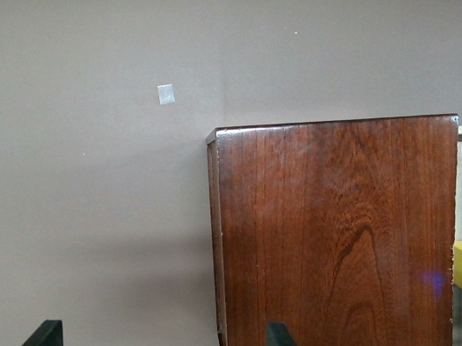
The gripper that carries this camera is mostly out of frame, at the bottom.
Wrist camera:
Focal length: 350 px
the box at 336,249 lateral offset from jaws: 17.3 centimetres right
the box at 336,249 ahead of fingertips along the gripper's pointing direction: 21.3 centimetres
